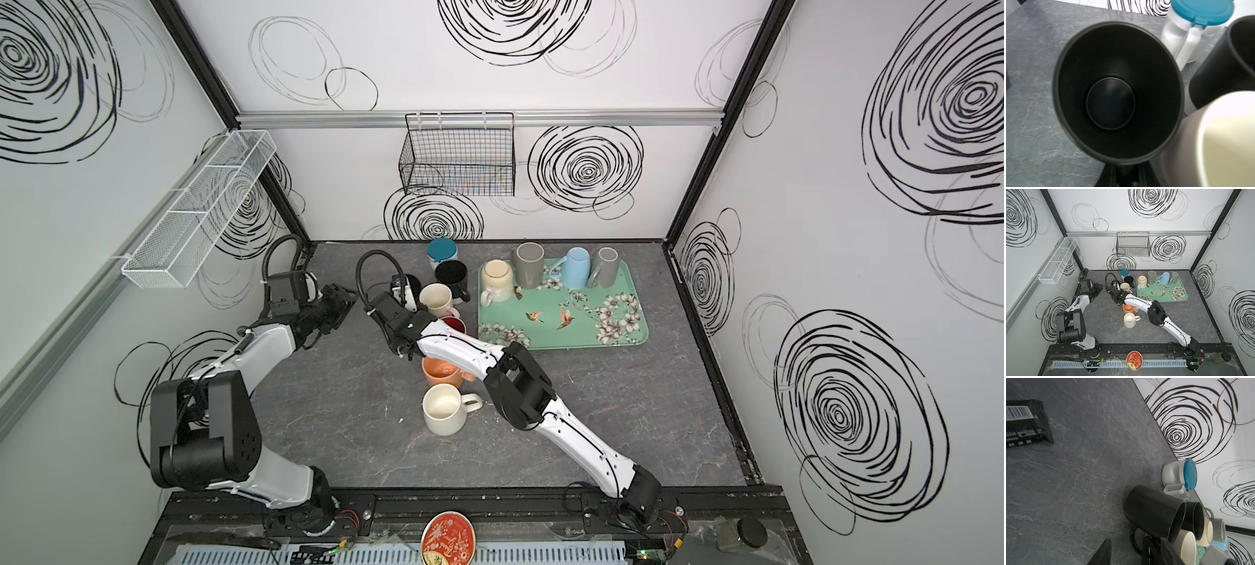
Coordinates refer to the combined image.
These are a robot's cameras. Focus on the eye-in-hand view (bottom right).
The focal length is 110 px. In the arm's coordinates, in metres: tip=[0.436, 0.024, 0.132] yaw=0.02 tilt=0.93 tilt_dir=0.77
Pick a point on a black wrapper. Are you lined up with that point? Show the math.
Black wrapper: at (1009, 424)
Going straight down, the gripper lands at: (1081, 519)
Gap right in the image: about -0.087 m
Gap up in the image: about 0.113 m
Image right, in the arm's axes = (cos(yaw), sin(yaw)) = (cos(0.02), sin(0.02)) = (1.000, 0.020)
Image up, in the arm's axes = (-sin(yaw), cos(yaw)) = (-0.020, 1.000)
Move = gap right * image right + gap up * image up = -0.087 * (1.000, 0.020) + 0.113 * (-0.020, 1.000) = (-0.089, 0.111) m
New position = tip + move = (0.436, 0.024) + (-0.089, 0.111) = (0.347, 0.135) m
Distance to move = sqrt((-0.089)^2 + 0.111^2) = 0.142 m
Lined up (within 0.02 m)? 0.142 >= 0.02, so no
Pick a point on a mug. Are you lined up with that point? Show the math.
Mug: at (1154, 511)
Going straight down, the gripper lands at: (1081, 519)
Gap right in the image: about 0.088 m
Gap up in the image: about 0.011 m
Image right, in the arm's axes = (cos(yaw), sin(yaw)) = (cos(0.02), sin(0.02)) = (1.000, 0.020)
Image up, in the arm's axes = (-sin(yaw), cos(yaw)) = (-0.020, 1.000)
Move = gap right * image right + gap up * image up = 0.088 * (1.000, 0.020) + 0.011 * (-0.020, 1.000) = (0.088, 0.013) m
New position = tip + move = (0.436, 0.024) + (0.088, 0.013) = (0.524, 0.037) m
Distance to move = sqrt(0.088^2 + 0.013^2) = 0.089 m
Lined up (within 0.02 m)? 0.089 >= 0.02, so no
